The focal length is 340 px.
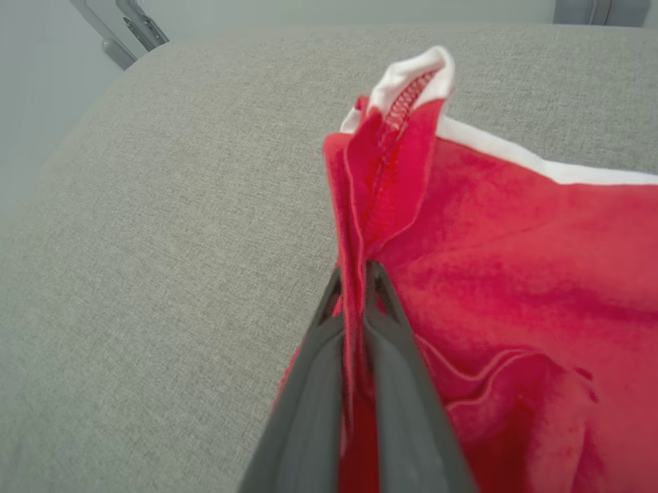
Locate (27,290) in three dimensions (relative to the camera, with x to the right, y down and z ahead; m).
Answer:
(-0.255, 0.037, 0.288)

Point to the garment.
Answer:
(524, 288)

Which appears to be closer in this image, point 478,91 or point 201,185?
point 478,91

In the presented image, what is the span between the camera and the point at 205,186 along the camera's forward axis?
0.820 feet

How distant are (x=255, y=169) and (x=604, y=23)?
19.76 inches

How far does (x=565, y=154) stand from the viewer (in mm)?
162

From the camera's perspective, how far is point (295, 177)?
0.222 m

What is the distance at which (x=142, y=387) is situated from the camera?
0.198m

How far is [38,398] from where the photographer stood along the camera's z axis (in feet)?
0.767

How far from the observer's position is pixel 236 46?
1.137ft

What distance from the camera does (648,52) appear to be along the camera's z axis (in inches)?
7.19

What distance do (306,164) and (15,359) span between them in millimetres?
269

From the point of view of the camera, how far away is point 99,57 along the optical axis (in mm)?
871

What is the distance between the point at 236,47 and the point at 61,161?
9.10 inches

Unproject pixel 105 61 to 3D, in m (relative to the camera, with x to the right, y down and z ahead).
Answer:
(-0.584, -0.486, 0.886)

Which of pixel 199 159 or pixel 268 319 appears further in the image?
pixel 199 159

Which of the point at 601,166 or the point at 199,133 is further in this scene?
the point at 199,133

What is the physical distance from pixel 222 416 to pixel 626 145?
241 millimetres
